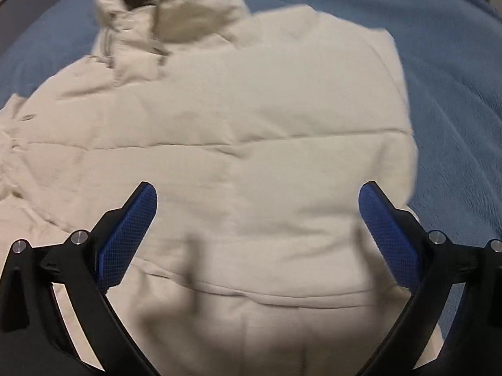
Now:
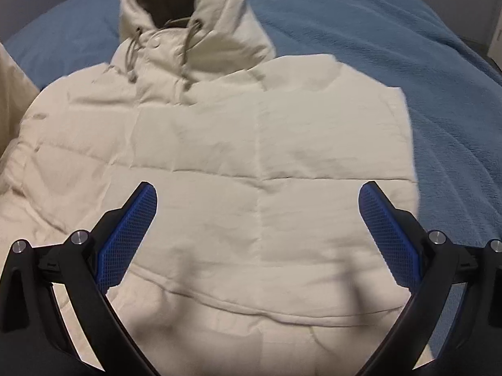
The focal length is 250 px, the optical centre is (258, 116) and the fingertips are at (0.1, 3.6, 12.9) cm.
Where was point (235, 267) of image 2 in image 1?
[208, 243]
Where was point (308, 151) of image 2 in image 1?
[282, 109]
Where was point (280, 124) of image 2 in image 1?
[250, 83]
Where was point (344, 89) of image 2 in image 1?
[323, 38]
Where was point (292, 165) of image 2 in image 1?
[263, 126]
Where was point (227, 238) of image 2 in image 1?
[198, 212]
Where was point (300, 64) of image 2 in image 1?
[274, 19]
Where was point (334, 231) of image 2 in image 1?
[313, 197]
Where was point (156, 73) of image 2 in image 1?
[132, 53]
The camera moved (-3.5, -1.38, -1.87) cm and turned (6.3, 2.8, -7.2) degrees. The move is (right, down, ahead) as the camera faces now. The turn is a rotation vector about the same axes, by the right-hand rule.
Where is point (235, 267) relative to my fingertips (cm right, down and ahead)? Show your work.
Match in image 1: (208, 243)
Lens distortion: noticeable, but triangulation still works here
With the camera's turn undone = (208, 243) rotated by (-6.3, -2.8, 7.2) degrees = (173, 273)
Parallax in x = 173 − 235 = -62 px
Pixels from centre = 173 − 258 = -85 px
Depth = (focal length × move right − pixels from centre × move ahead) / parallax = (250 × (-3.5) − (-85) × (-1.87)) / (-62) = (-875 − 158.95) / (-62) = -1033.95 / (-62) = 16.7 cm
Right of the camera ≈ -1.8 cm
Down from the camera ≈ 11.7 cm
Offset = (right, down, depth) − fingertips = (-1.8, 11.7, 16.7) − (0.1, 3.6, 12.9) = (-1.9, 8.1, 3.8) cm
Would the fingertips close on that exact spot? no
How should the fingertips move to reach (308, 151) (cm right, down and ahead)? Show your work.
Match in image 1: (282, 109)
Lens distortion: small
With the camera's turn undone = (282, 109) rotated by (-6.3, -2.8, 7.2) degrees = (269, 139)
Parallax in x = 269 − 308 = -39 px
Pixels from centre = 269 − 258 = 11 px
Depth = (focal length × move right − pixels from centre × move ahead) / parallax = (250 × (-3.5) − 11 × (-1.87)) / (-39) = (-875 − (-20.57)) / (-39) = -854.43 / (-39) = 21.9 cm
Right of the camera = (x − centre x) × depth / focal length = (308 − 258) × 21.9 / 250 = 4.4 cm
Down from the camera = (y − centre y) × depth / focal length = (151 − 116) × 21.9 / 250 = 3.1 cm
Offset = (right, down, depth) − fingertips = (4.4, 3.1, 21.9) − (0.1, 3.6, 12.9) = (4.3, -0.5, 9.0) cm
Would the fingertips close on that exact spot? no
